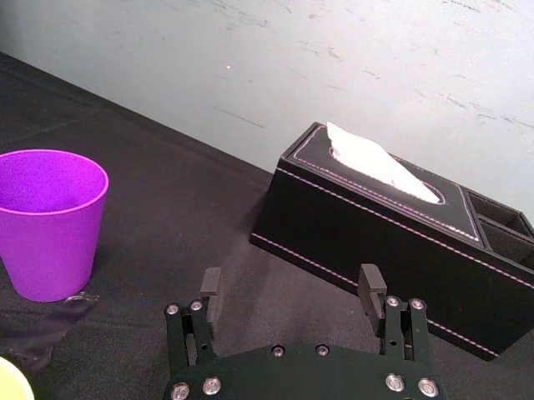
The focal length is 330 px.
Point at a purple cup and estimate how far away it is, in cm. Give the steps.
Pixel: (52, 189)
Endpoints: (54, 150), (54, 300)
Span in pixels = 300 - 150 = 150 px
Real span ~ 9.5 cm
Distance = focal length * real span / span in pixels = 330 * 9.5 / 150 = 20.9 cm
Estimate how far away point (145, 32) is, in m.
0.687
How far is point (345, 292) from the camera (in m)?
0.300
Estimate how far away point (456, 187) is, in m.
0.335
